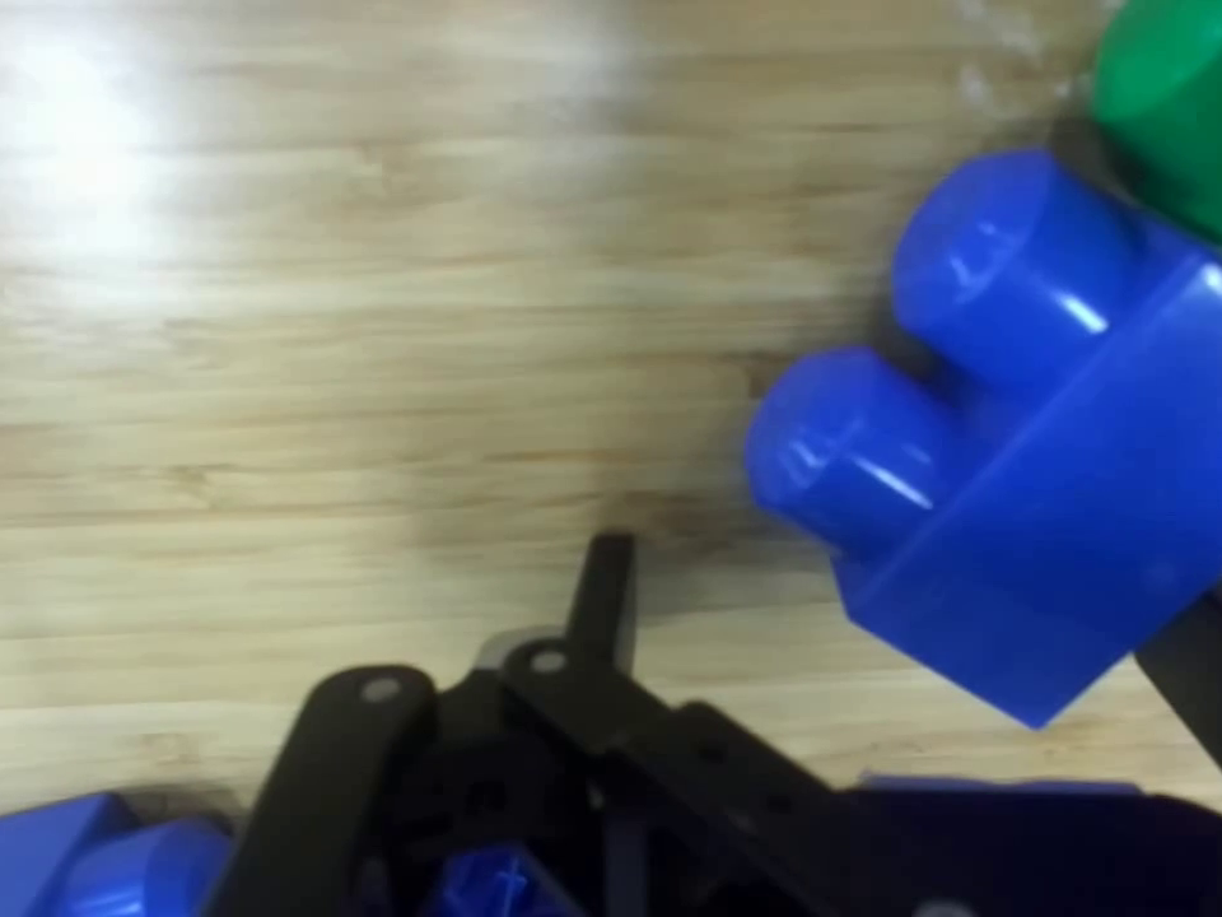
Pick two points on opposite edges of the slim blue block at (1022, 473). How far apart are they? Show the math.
Physical span: about 6.1 cm
Opposite edges: (883, 638), (1210, 253)
Span in the image = sqrt((1210 - 883)^2 + (638 - 253)^2) = 505 px
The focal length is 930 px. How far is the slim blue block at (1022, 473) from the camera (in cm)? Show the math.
Distance from the camera = focal length * physical span / span in the image = 930 * 6.1 / 505 = 11.2 cm
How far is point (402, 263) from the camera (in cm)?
13.3
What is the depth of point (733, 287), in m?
0.14
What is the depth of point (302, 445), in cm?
14.6
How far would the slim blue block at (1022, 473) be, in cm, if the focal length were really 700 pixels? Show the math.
Distance from the camera = focal length * physical span / span in the image = 700 * 6.1 / 505 = 8.5 cm
